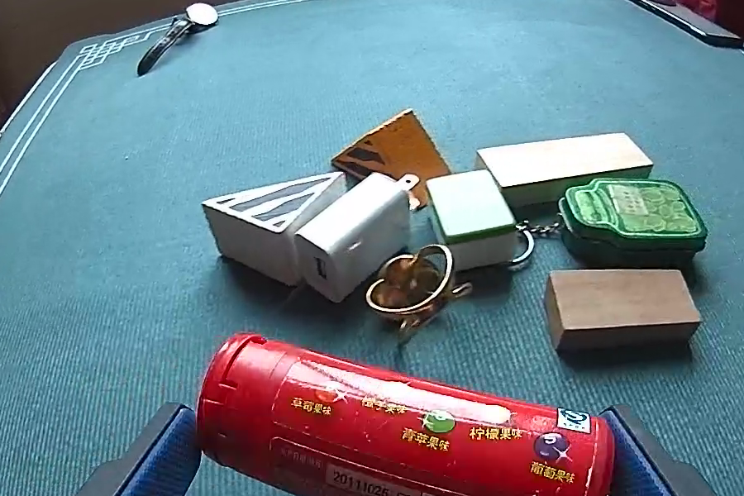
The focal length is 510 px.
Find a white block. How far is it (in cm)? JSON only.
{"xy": [258, 222], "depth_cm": 18.1}
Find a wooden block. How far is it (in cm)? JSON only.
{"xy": [593, 308], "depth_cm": 17.2}
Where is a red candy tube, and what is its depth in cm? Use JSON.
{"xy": [414, 454], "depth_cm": 9.4}
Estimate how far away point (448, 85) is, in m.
0.315
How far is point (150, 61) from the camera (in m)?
0.361
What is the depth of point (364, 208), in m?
0.185
